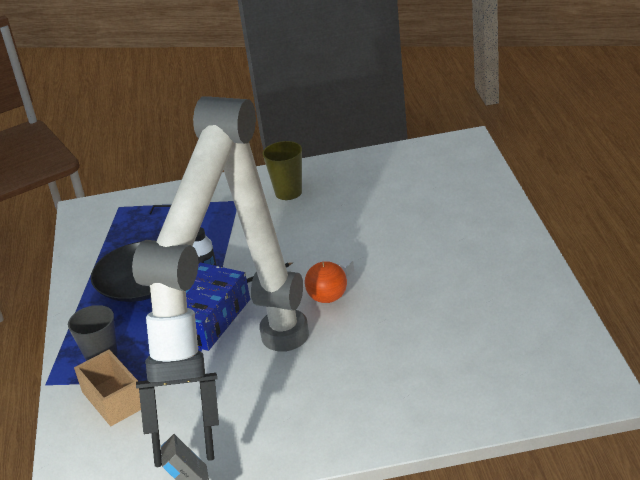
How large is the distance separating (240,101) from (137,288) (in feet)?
2.126

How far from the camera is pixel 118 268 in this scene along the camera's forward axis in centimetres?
210.4

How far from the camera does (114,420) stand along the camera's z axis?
1757mm

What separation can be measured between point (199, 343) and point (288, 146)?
56.0 cm

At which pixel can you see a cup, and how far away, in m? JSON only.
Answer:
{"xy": [94, 330], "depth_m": 1.910}

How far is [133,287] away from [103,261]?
0.289 ft

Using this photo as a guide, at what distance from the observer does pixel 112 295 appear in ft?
6.673

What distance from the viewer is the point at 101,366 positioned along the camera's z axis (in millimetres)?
1828

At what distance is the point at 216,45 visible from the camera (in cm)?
514.0

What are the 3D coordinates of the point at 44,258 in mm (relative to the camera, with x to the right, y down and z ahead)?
(-999, 67, 3817)

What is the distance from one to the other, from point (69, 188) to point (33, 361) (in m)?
1.042

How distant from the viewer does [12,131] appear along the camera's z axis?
3.657 meters

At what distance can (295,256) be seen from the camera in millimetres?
2094

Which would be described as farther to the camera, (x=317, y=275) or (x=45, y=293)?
(x=45, y=293)

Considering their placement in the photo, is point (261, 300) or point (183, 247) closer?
point (183, 247)

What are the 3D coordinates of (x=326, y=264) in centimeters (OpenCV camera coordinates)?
(1.2, 4.5, 193.9)

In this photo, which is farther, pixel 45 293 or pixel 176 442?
pixel 45 293

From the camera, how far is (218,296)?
190.4cm
